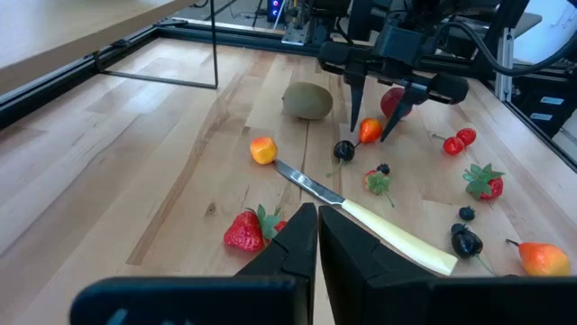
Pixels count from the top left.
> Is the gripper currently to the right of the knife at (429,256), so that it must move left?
no
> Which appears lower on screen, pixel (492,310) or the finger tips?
pixel (492,310)
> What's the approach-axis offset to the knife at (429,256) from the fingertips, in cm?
10.9
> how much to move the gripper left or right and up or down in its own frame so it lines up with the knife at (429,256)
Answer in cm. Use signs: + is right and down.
[10.7, 10.1]
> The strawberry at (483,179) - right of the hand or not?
yes
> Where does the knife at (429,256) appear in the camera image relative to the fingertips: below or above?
below
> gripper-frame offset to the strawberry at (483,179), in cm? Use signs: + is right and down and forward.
[20.0, 6.7, 19.8]
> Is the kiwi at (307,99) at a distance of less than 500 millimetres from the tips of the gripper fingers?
yes
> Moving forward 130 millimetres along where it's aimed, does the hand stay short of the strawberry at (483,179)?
yes
